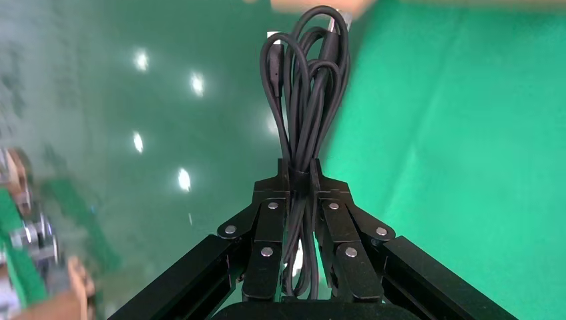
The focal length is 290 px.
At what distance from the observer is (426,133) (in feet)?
1.248

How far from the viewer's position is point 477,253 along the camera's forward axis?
376 millimetres

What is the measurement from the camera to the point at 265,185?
14.4cm

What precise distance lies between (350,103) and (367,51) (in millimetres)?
76

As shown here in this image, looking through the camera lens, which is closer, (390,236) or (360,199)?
(390,236)

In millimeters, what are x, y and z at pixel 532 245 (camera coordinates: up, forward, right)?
(-97, 341, 294)

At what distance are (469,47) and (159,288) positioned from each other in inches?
15.42

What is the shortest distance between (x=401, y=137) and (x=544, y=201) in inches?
6.74

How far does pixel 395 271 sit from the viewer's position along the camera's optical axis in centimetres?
9.8

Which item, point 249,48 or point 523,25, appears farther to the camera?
point 249,48

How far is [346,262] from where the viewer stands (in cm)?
9.1

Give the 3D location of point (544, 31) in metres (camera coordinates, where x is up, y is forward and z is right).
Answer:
(0.134, 0.293, 0.265)

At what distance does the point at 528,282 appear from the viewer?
35.0 cm

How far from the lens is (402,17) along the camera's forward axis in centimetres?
36.6

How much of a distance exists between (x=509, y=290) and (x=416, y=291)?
38.6cm

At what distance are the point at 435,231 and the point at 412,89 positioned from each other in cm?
19.8

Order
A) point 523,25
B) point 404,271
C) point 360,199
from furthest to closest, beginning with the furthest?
point 360,199
point 523,25
point 404,271

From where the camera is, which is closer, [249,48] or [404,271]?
[404,271]

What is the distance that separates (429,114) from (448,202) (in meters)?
0.120

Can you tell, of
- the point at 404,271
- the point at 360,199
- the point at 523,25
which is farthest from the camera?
the point at 360,199

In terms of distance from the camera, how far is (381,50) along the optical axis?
1.281ft

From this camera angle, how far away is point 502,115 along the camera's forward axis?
0.329 metres

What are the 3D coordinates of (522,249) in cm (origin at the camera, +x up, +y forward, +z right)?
(-10.3, 34.7, 28.8)
